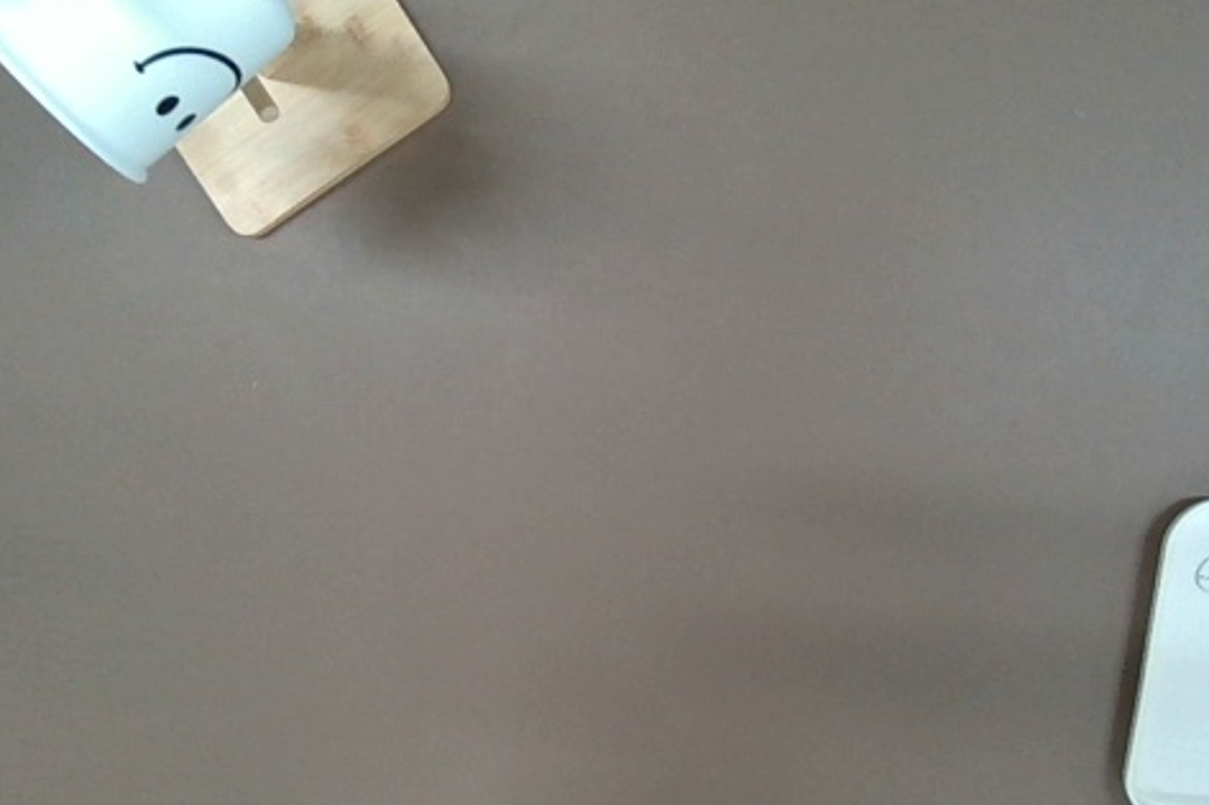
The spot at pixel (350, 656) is 0.00 meters above the work surface.
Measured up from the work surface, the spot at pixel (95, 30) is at 0.29 meters.
